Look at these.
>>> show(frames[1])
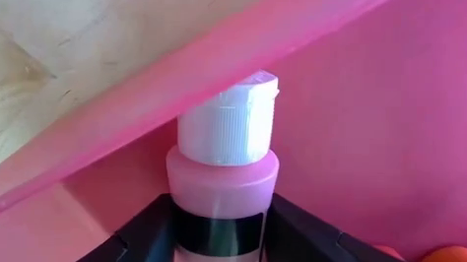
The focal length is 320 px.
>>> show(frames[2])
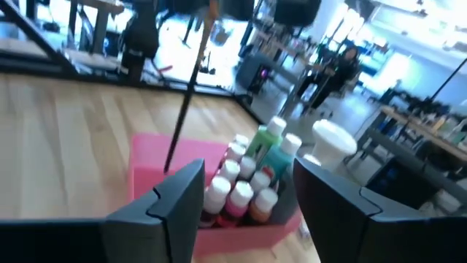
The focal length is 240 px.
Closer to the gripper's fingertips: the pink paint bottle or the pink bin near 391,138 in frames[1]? the pink paint bottle
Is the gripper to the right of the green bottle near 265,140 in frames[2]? nope
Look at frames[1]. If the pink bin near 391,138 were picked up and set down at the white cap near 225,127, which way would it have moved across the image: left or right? left
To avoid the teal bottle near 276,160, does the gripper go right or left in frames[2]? left
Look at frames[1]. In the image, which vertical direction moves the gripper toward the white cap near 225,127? up
